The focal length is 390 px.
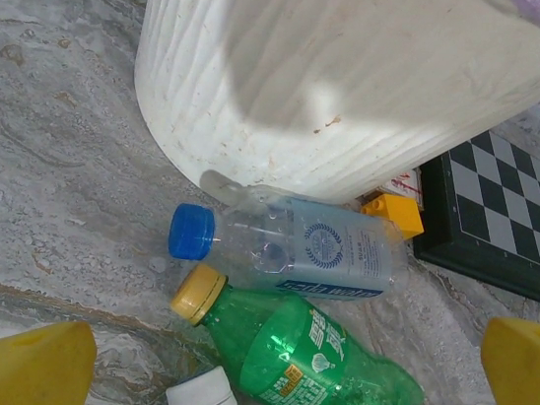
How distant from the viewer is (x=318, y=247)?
0.234 meters

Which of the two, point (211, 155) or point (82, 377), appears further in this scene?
point (211, 155)

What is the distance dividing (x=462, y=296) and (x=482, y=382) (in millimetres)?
76

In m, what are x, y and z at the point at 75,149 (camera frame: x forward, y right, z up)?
(0.247, -0.124, 0.034)

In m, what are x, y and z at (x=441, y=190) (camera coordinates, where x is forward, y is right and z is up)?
(0.356, 0.161, 0.011)

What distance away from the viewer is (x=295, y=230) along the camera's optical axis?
23.2cm

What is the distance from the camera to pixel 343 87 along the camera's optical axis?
6.36 inches

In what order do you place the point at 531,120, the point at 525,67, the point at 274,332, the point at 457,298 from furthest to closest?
1. the point at 531,120
2. the point at 457,298
3. the point at 274,332
4. the point at 525,67

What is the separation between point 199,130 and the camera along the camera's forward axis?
0.229 meters

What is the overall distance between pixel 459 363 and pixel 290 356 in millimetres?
214

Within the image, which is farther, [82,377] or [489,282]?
[489,282]

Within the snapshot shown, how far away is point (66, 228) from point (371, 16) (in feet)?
0.645

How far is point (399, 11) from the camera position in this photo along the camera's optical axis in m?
0.127

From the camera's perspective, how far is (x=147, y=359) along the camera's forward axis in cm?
21.8

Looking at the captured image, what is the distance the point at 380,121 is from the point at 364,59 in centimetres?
3.6

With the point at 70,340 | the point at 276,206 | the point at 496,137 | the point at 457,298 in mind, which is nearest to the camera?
the point at 70,340

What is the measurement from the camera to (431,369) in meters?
0.313

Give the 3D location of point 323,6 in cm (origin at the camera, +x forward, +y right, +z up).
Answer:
(13.7, 1.9, 7.1)

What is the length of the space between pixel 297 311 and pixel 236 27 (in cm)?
14.5

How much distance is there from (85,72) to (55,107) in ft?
0.123

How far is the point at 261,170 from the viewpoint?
0.758 ft

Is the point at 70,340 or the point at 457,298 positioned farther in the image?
the point at 457,298

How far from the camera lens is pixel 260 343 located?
0.198 m
